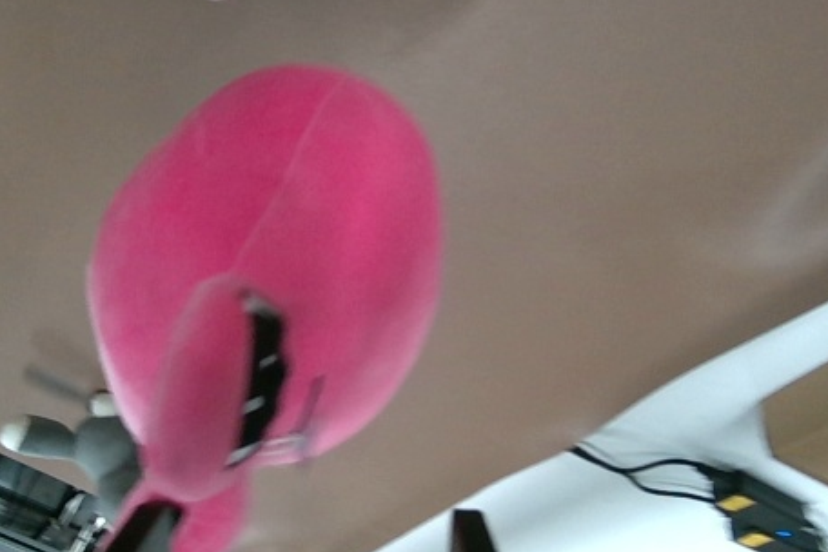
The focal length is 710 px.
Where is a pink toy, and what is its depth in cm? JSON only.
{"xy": [264, 271], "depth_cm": 19.7}
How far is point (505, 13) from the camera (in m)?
0.471
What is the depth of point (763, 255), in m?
0.569
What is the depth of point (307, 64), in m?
0.531
